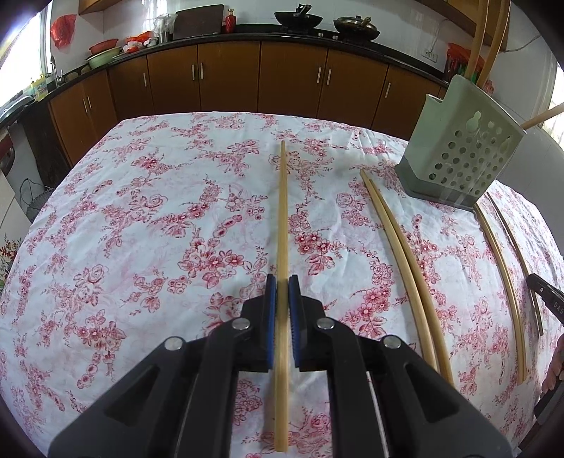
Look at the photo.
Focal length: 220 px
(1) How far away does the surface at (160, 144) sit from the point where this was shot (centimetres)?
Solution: Approx. 22.3 cm
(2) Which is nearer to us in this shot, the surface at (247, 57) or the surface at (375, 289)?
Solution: The surface at (375, 289)
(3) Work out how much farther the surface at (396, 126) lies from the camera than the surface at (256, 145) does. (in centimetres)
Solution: Approx. 97.1 cm
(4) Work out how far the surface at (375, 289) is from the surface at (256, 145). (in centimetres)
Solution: Approx. 18.9 cm
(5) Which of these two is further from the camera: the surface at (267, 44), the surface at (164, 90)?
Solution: The surface at (164, 90)
